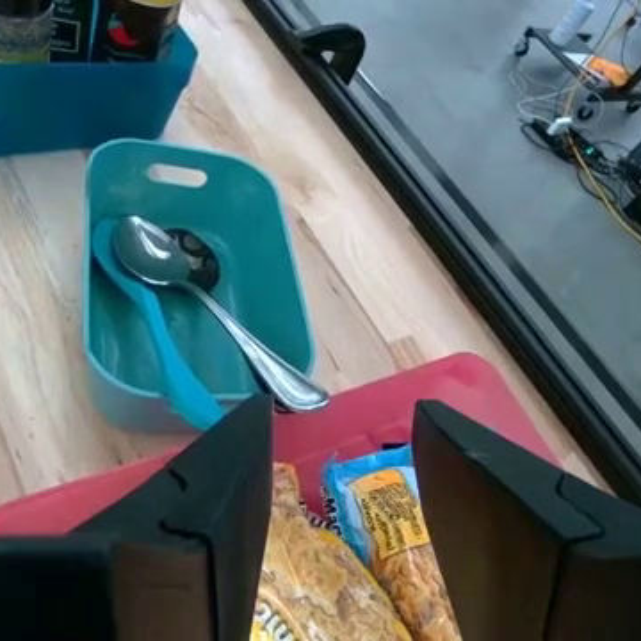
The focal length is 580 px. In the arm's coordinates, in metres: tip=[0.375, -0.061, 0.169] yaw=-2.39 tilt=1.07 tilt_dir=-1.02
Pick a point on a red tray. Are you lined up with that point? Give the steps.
Red tray: pixel (346, 430)
Spot straight below the gripper: (166, 618)
Offset right in the image: about 0.068 m
Offset up in the image: about 0.080 m
Image right, in the arm's axes = (cos(yaw), sin(yaw)) = (cos(-2.39), sin(-2.39)) = (-0.731, -0.683)
Image up, in the arm's axes = (-sin(yaw), cos(yaw)) = (0.683, -0.731)
Move = offset right * image right + offset up * image up = 0.068 * (-0.731, -0.683) + 0.080 * (0.683, -0.731) = (0.005, -0.105) m
New position = tip + move = (0.375, -0.061) + (0.005, -0.105) = (0.380, -0.166) m
Distance to move = sqrt(0.005^2 + (-0.105)^2) = 0.105 m
Lined up (within 0.02 m)? 0.105 >= 0.02, so no
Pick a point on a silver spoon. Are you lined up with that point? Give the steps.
Silver spoon: pixel (152, 257)
Spot straight below the gripper: (166, 618)
Offset right in the image: about -0.037 m
Offset up in the image: about 0.176 m
Image right, in the arm's axes = (cos(yaw), sin(yaw)) = (cos(-2.39), sin(-2.39)) = (-0.731, -0.683)
Image up, in the arm's axes = (-sin(yaw), cos(yaw)) = (0.683, -0.731)
Move = offset right * image right + offset up * image up = -0.037 * (-0.731, -0.683) + 0.176 * (0.683, -0.731) = (0.147, -0.103) m
New position = tip + move = (0.375, -0.061) + (0.147, -0.103) = (0.522, -0.164) m
Distance to move = sqrt(0.147^2 + (-0.103)^2) = 0.179 m
Lined up (within 0.02 m)? 0.179 >= 0.02, so no
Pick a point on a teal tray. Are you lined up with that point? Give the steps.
Teal tray: pixel (227, 210)
Spot straight below the gripper: (166, 618)
Offset right in the image: about 0.000 m
Offset up in the image: about 0.220 m
Image right, in the arm's axes = (cos(yaw), sin(yaw)) = (cos(-2.39), sin(-2.39)) = (-0.731, -0.683)
Image up, in the arm's axes = (-sin(yaw), cos(yaw)) = (0.683, -0.731)
Move = offset right * image right + offset up * image up = 0.000 * (-0.731, -0.683) + 0.220 * (0.683, -0.731) = (0.150, -0.161) m
New position = tip + move = (0.375, -0.061) + (0.150, -0.161) = (0.525, -0.222) m
Distance to move = sqrt(0.150^2 + (-0.161)^2) = 0.220 m
Lined up (within 0.02 m)? 0.220 >= 0.02, so no
